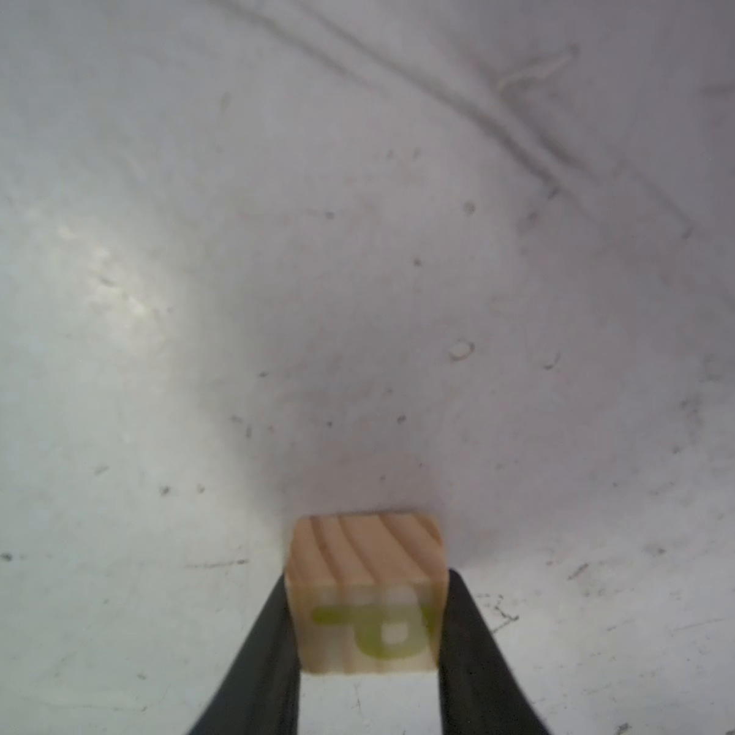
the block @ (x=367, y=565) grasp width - 3 centimeters
